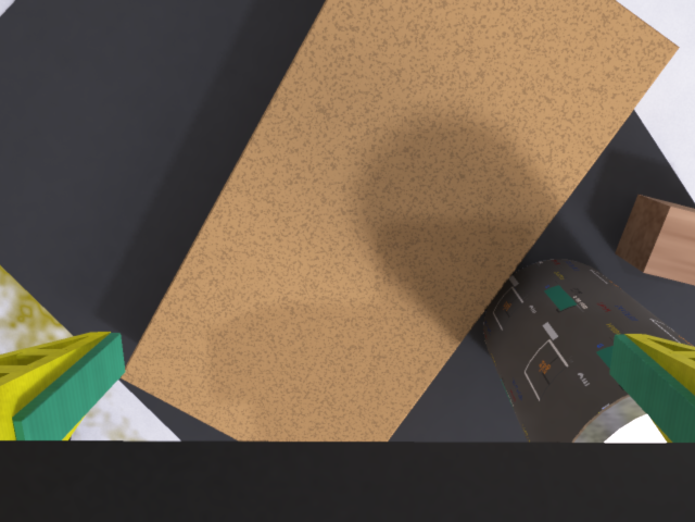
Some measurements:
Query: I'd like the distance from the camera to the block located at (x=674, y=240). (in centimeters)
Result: 21.9
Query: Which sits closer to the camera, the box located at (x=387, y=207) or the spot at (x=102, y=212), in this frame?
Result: box located at (x=387, y=207)
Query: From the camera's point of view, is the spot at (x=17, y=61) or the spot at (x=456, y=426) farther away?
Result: spot at (x=456, y=426)
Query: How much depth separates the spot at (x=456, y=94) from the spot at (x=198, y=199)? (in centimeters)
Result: 4.9
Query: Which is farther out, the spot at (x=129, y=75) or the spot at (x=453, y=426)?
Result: spot at (x=453, y=426)
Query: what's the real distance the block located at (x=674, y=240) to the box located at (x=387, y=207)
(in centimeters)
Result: 11.9
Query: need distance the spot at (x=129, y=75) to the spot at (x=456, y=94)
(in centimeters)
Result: 14.2
